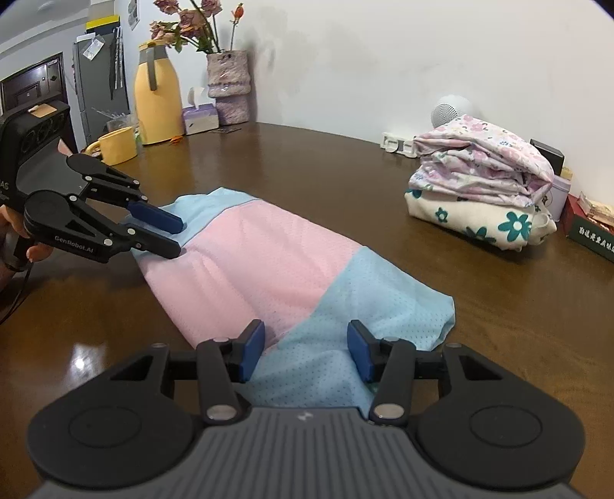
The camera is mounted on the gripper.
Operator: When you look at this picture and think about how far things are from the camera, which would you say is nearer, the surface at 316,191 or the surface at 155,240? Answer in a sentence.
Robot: That would be the surface at 155,240.
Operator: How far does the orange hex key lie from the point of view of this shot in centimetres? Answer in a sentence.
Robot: No orange hex key in view, so I can't say.
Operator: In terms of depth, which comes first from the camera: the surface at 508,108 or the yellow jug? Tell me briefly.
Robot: Looks like the surface at 508,108.
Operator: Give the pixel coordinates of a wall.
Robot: 358,70
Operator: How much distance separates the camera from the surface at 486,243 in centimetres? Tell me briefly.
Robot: Roughly 25.2 cm from the viewpoint.
